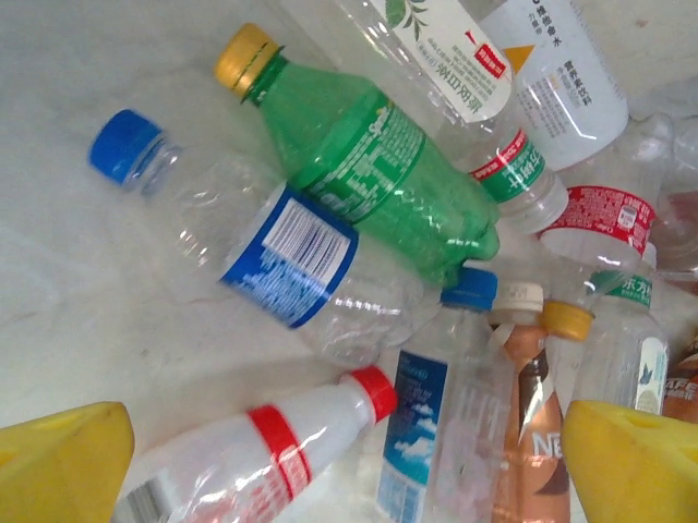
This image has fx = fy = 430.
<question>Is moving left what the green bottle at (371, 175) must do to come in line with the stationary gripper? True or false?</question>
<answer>true</answer>
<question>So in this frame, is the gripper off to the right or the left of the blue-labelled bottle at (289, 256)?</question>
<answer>right</answer>
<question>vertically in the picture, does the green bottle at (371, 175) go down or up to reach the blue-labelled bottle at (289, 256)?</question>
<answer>down</answer>
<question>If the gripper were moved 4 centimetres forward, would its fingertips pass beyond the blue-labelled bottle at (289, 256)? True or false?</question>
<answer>false</answer>
